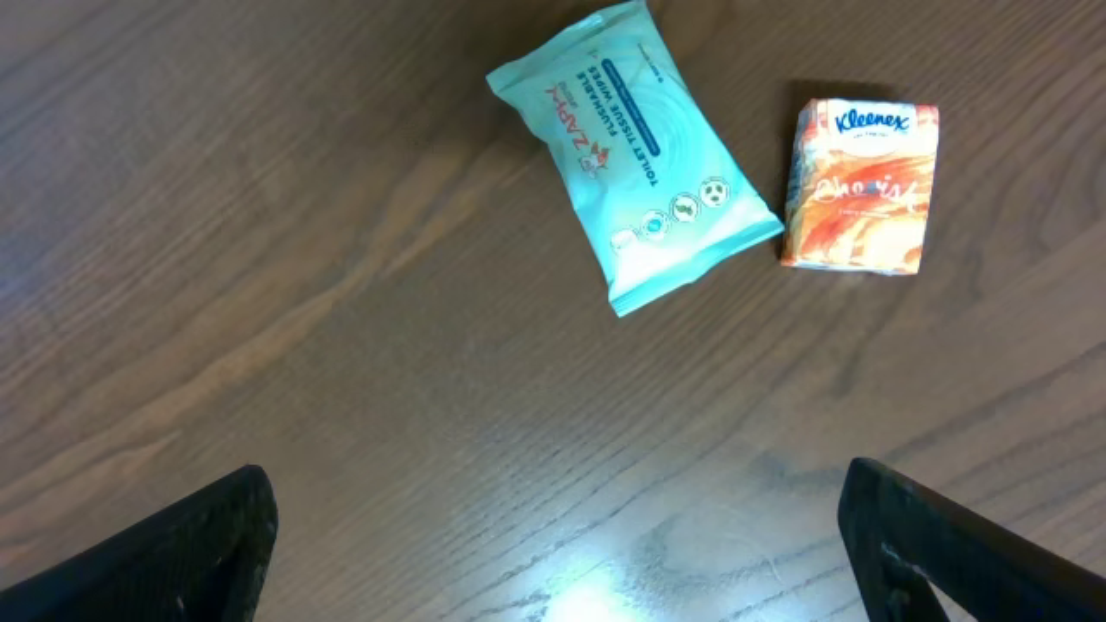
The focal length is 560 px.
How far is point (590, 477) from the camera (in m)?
0.28
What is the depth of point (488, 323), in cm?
28.4
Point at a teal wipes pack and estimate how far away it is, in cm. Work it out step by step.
Position in the image: (669, 208)
Edges: (568, 189), (703, 114)
Apparent span = √((703 - 568)² + (189 - 114)²) = 154 px
Real span ≈ 6.9 cm
Distance from the camera = focal length · real span / apparent span = 560 · 6.9 / 154 = 25.1 cm
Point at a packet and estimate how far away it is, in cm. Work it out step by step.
Position in the image: (866, 140)
Edges: (854, 269), (867, 102)
Apparent span = √((867 - 854)² + (269 - 102)²) = 168 px
Real span ≈ 7.2 cm
Distance from the camera = focal length · real span / apparent span = 560 · 7.2 / 168 = 24.0 cm
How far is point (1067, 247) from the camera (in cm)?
25.8
